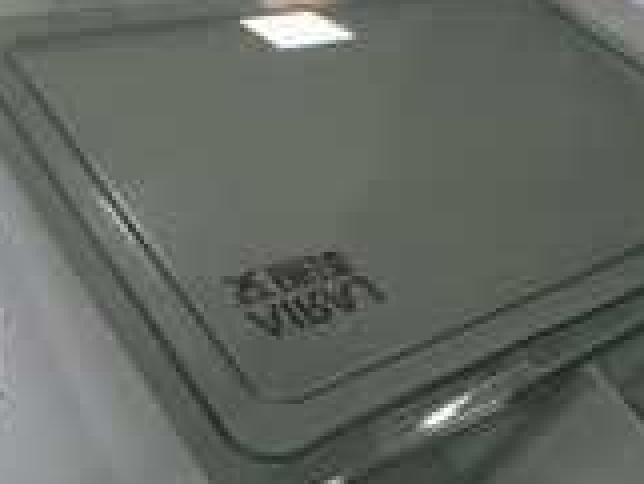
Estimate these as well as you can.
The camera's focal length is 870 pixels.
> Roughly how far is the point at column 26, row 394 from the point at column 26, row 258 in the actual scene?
2.8 centimeters
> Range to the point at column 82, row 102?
18.2 centimeters
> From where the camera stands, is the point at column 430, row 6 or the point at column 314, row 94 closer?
The point at column 314, row 94
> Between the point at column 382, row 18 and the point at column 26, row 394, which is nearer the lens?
The point at column 26, row 394
